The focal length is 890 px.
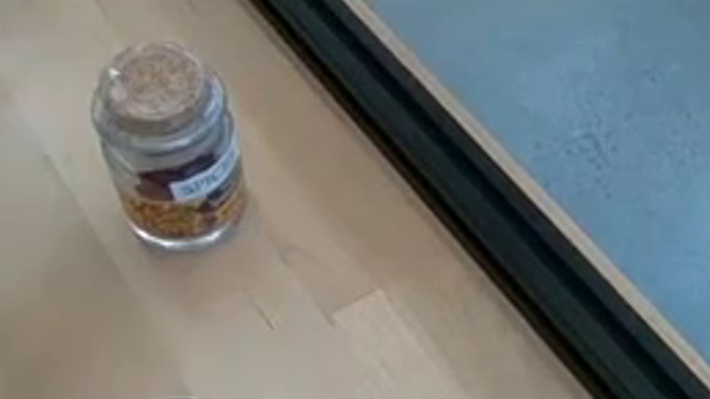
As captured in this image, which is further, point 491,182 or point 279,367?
point 491,182

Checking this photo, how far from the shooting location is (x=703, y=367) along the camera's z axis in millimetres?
254

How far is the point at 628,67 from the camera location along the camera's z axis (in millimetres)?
1563

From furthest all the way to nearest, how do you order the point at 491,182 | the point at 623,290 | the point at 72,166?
the point at 72,166 > the point at 491,182 > the point at 623,290

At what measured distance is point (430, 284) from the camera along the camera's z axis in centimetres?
28.8

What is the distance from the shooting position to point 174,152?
266 millimetres

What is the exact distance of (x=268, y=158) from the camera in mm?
323

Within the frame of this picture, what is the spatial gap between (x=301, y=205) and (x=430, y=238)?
1.82 inches

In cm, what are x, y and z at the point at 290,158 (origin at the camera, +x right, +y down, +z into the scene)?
(-2.3, -1.4, 32.3)

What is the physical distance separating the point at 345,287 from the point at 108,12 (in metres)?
0.163

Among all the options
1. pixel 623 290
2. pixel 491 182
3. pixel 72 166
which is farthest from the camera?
pixel 72 166

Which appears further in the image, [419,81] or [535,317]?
[419,81]

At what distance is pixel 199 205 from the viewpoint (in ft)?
0.929

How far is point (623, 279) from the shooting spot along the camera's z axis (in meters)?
0.279

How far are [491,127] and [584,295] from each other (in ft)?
4.045

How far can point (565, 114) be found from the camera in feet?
4.933

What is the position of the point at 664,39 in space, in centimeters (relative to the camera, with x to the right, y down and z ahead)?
(55.1, -28.1, 160.3)

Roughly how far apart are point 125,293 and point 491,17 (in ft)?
4.722

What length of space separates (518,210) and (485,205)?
11mm

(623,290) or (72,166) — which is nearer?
(623,290)

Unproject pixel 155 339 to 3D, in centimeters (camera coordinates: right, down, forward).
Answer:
(-6.2, 4.4, 28.0)

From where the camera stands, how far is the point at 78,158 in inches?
12.84

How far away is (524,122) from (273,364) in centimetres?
127.1
